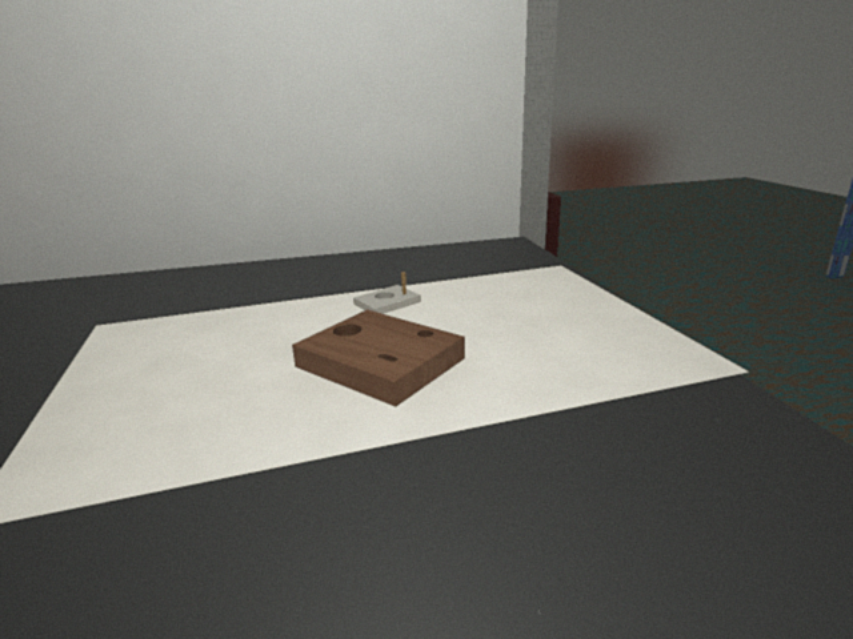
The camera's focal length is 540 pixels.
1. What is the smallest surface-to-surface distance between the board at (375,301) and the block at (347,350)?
Approximately 43 millimetres.
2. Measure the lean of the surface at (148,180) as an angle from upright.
Approximately 0°.
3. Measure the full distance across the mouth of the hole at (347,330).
Approximately 33 millimetres.
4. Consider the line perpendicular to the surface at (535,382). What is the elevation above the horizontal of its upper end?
Approximately 90°.
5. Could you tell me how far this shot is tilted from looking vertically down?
Approximately 67°.
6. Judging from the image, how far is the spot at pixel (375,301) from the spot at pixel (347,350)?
Approximately 184 millimetres.
